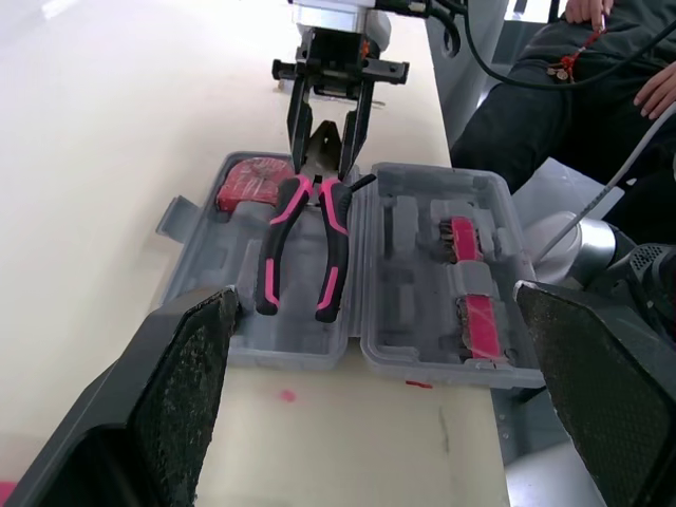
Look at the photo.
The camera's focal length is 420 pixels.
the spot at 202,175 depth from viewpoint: 36.6 cm
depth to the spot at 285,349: 24.3 cm
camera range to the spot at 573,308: 8.0 cm
